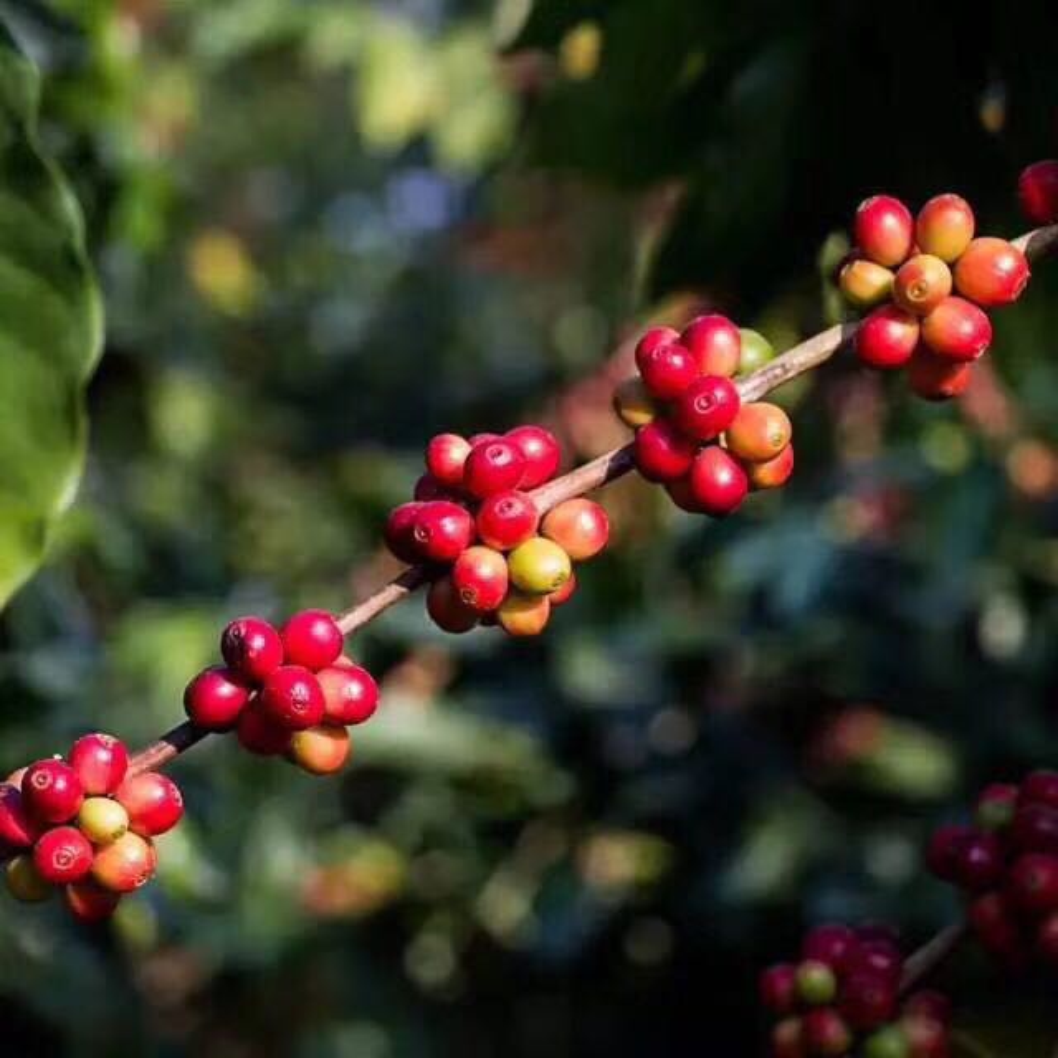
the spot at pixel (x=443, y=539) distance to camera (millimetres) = 619
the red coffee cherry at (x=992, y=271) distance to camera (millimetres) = 628
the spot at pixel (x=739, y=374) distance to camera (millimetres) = 642
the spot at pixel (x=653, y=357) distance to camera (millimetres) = 630
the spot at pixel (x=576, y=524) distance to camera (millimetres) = 626
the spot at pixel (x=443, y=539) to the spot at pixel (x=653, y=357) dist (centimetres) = 5.8
